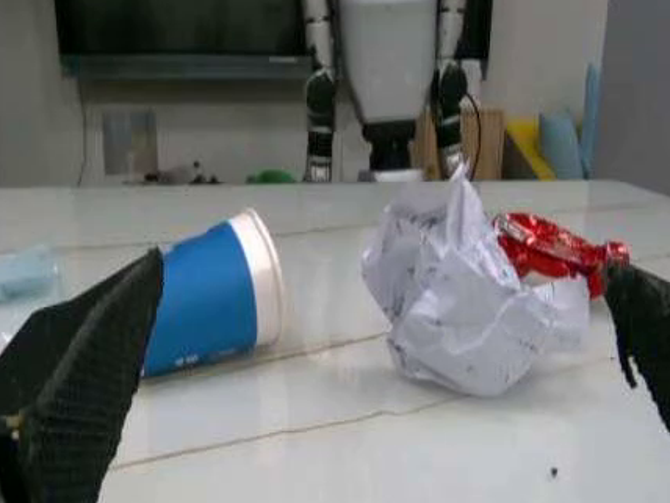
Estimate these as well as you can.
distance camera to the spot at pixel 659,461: 295 mm
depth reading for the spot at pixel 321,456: 296 mm
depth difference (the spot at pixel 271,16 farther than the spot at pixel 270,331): 1931 mm
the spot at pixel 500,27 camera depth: 2496 mm
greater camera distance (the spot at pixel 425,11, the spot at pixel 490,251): The spot at pixel 425,11
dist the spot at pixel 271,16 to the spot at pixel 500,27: 1121 mm
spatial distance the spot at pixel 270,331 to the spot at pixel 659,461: 260 mm
